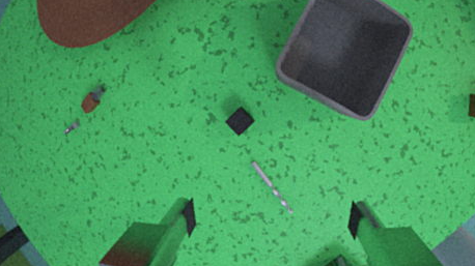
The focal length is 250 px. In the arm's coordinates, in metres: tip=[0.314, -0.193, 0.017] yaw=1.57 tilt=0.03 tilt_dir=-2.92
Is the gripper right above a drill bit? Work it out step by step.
Drill bit: at (270, 184)
Where the gripper would land: (273, 164)
Gap right in the image ~ -0.002 m
Gap up in the image ~ -0.020 m
Image right, in the arm's axes = (cos(yaw), sin(yaw)) = (cos(1.57), sin(1.57)) = (0.001, 1.000)
Image up, in the arm's axes = (-sin(yaw), cos(yaw)) = (-1.000, 0.001)
Move = gap right * image right + gap up * image up = -0.002 * (0.001, 1.000) + (-0.020) * (-1.000, 0.001) = (0.020, -0.002) m
Goal = tip + move = (0.314, -0.193) + (0.020, -0.002) = (0.334, -0.195) m
Distance to move = sqrt(0.020**2 + (-0.002)**2) = 0.02010 m
Lined up (within 0.02 m)? 0.02010 >= 0.02, so no
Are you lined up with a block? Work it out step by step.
Block: at (239, 121)
Where the gripper would land: (273, 164)
Gap right in the image ~ -0.031 m
Gap up in the image ~ 0.046 m
Image right, in the arm's axes = (cos(yaw), sin(yaw)) = (cos(1.57), sin(1.57)) = (0.001, 1.000)
Image up, in the arm's axes = (-sin(yaw), cos(yaw)) = (-1.000, 0.001)
Move = gap right * image right + gap up * image up = -0.031 * (0.001, 1.000) + 0.046 * (-1.000, 0.001) = (-0.046, -0.031) m
Goal = tip + move = (0.314, -0.193) + (-0.046, -0.031) = (0.268, -0.224) m
Distance to move = sqrt((-0.046)**2 + (-0.031)**2) = 0.055 m
Lined up (within 0.02 m)? 0.055 >= 0.02, so no
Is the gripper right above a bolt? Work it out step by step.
Bolt: at (72, 127)
Where the gripper would land: (273, 164)
Gap right in the image ~ -0.249 m
Gap up in the image ~ 0.048 m
Image right, in the arm's axes = (cos(yaw), sin(yaw)) = (cos(1.57), sin(1.57)) = (0.001, 1.000)
Image up, in the arm's axes = (-sin(yaw), cos(yaw)) = (-1.000, 0.001)
Move = gap right * image right + gap up * image up = -0.249 * (0.001, 1.000) + 0.048 * (-1.000, 0.001) = (-0.048, -0.249) m
Goal = tip + move = (0.314, -0.193) + (-0.048, -0.249) = (0.266, -0.442) m
Distance to move = sqrt((-0.048)**2 + (-0.249)**2) = 0.254 m
Lined up (within 0.02 m)? 0.254 >= 0.02, so no
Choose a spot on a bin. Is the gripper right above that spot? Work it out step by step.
Bin: at (344, 49)
Where the gripper would land: (273, 164)
Gap right in the image ~ 0.069 m
Gap up in the image ~ 0.121 m
Image right, in the arm's axes = (cos(yaw), sin(yaw)) = (cos(1.57), sin(1.57)) = (0.001, 1.000)
Image up, in the arm's axes = (-sin(yaw), cos(yaw)) = (-1.000, 0.001)
Move = gap right * image right + gap up * image up = 0.069 * (0.001, 1.000) + 0.121 * (-1.000, 0.001) = (-0.121, 0.069) m
Goal = tip + move = (0.314, -0.193) + (-0.121, 0.069) = (0.193, -0.124) m
Distance to move = sqrt((-0.121)**2 + 0.069**2) = 0.139 m
Lined up (within 0.02 m)? 0.139 >= 0.02, so no
